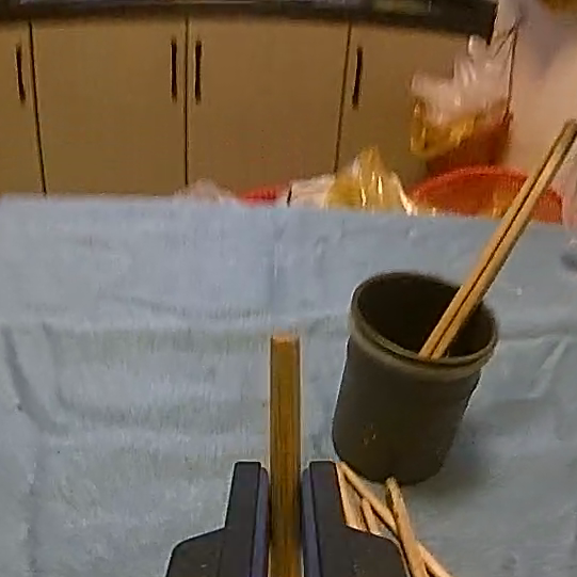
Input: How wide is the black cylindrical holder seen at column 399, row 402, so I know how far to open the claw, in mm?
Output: Approx. 69 millimeters.
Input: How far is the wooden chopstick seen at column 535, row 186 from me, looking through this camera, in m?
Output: Approx. 0.344 meters.
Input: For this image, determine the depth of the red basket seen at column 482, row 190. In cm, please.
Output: Approx. 103.9 centimeters.
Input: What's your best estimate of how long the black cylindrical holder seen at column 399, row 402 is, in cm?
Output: Approx. 12.0 centimeters.
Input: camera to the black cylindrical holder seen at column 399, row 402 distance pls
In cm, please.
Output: Approx. 33.6 centimeters.
